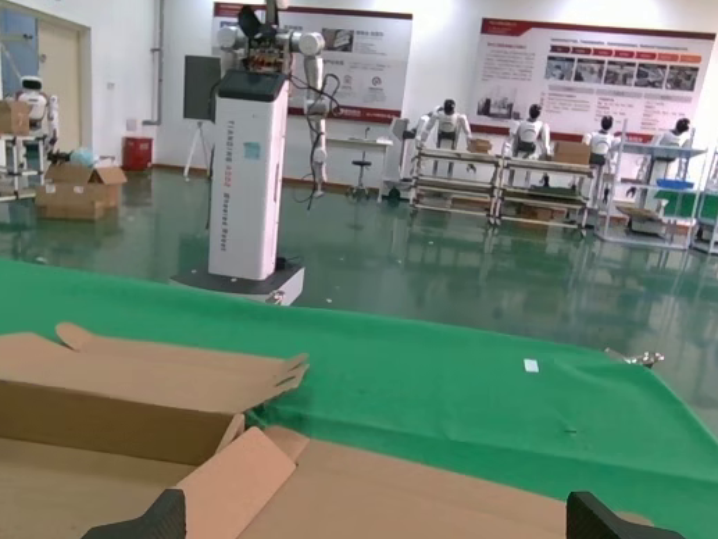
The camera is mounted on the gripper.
Depth of pixel (382, 281) from the viewer?
A. 374 centimeters
B. 92 centimeters
C. 756 centimeters
D. 185 centimeters
Answer:
A.
For my depth test, please say which of pixel (134, 32) and pixel (47, 182) is the farther object.
A. pixel (134, 32)
B. pixel (47, 182)
Answer:
A.
Could you check if pixel (525, 113) is closer to the camera than 1200 centimeters?
A. Yes
B. No
Answer:
A.
